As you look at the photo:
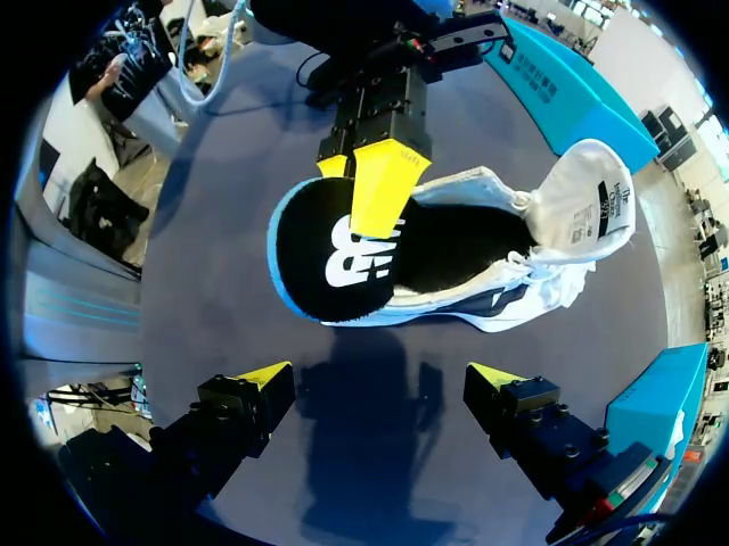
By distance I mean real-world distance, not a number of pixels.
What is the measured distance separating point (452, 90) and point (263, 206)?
13.91 inches

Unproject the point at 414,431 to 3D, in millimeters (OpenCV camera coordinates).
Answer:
(32, 143, 192)

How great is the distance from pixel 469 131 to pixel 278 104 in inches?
11.60

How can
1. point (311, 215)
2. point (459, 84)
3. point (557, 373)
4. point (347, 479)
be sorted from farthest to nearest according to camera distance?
point (459, 84), point (557, 373), point (347, 479), point (311, 215)

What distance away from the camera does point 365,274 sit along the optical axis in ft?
0.331

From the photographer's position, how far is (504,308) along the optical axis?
17.1 centimetres

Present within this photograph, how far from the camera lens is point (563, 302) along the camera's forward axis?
172mm

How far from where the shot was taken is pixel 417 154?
8.3cm

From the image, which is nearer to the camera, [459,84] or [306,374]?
[306,374]

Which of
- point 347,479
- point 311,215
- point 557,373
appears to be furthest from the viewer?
point 557,373

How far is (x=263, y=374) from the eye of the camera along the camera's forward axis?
86 mm

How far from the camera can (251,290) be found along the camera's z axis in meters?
0.215

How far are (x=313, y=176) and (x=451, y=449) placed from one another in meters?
0.326

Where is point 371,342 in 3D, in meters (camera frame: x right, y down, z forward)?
(-0.008, 0.057, 0.210)

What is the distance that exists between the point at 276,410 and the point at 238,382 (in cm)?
2.2

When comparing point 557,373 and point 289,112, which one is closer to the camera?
point 557,373

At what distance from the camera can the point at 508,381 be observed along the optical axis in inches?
2.97

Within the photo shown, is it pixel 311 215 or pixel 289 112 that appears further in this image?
pixel 289 112

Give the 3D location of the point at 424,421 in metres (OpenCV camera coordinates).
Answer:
(0.041, 0.133, 0.195)

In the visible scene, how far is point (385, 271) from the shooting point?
10.9 centimetres

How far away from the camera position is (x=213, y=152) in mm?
255

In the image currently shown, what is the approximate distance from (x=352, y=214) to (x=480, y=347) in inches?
7.33

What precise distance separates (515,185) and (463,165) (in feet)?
0.245
